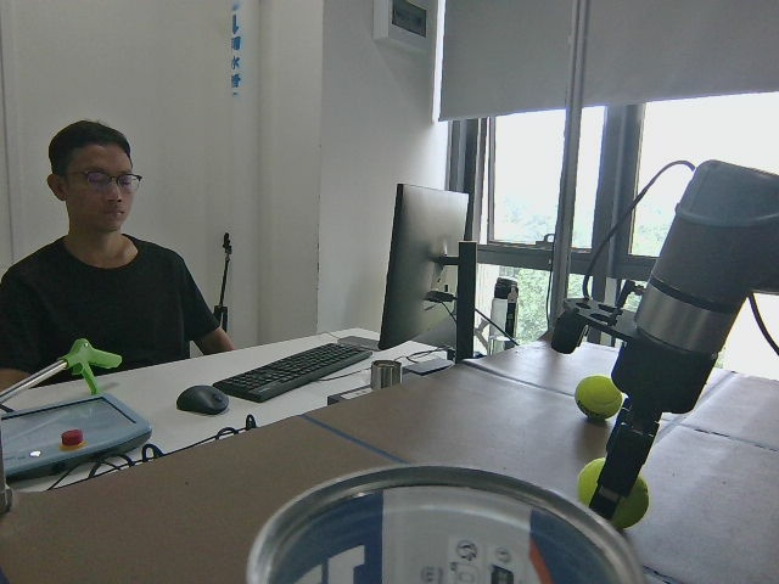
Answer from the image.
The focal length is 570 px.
- Which is nearer the left edge of the frame, the mouse at pixel 199,398 or the tennis ball at pixel 599,398?
Options: the mouse | the tennis ball
- the mouse
- Suppose the robot picks up the tennis ball at pixel 599,398, then the mouse at pixel 199,398. Which way does its hand move between the picks, left or right?
Options: right | left
- left
